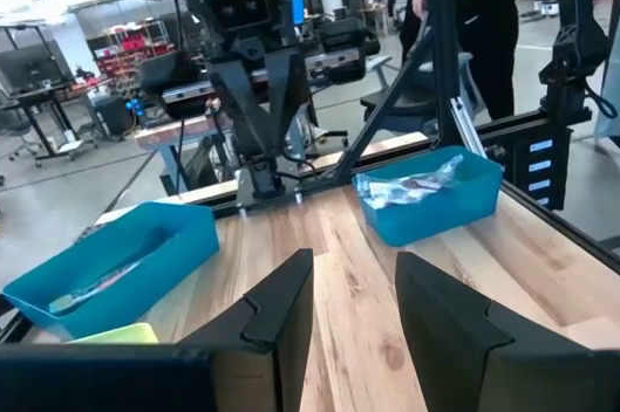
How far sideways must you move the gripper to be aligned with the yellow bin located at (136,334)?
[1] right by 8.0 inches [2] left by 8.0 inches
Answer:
[2] left by 8.0 inches
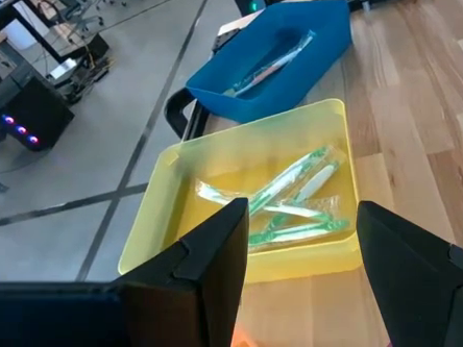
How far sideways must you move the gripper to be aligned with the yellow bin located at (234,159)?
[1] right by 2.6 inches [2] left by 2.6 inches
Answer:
[2] left by 2.6 inches
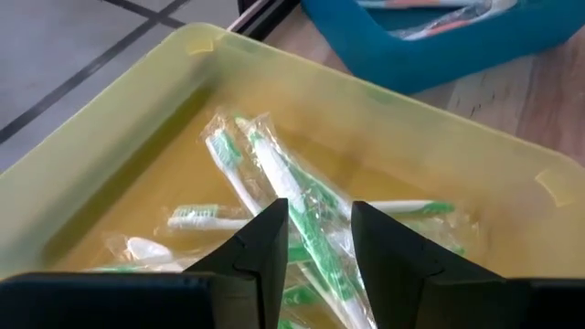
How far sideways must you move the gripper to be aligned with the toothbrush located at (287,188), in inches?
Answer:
Left by 0.6 inches.
